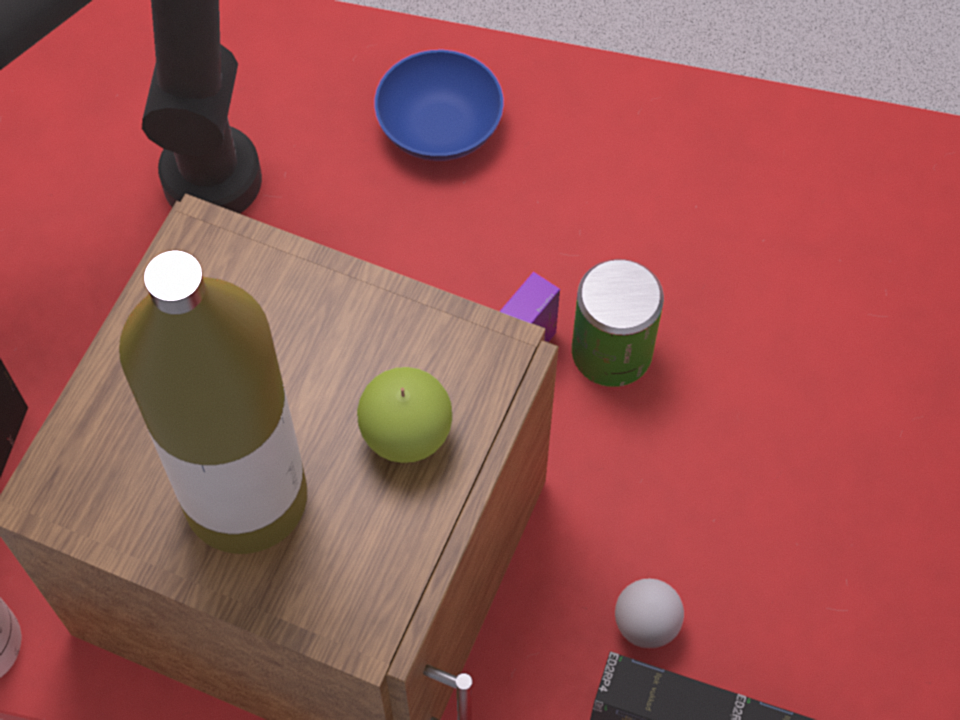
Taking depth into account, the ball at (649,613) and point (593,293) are 0.3 m apart.
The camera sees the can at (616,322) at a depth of 1.4 m.
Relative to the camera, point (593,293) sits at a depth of 1.4 m.
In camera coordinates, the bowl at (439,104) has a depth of 1.6 m.
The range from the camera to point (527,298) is 1.4 m.
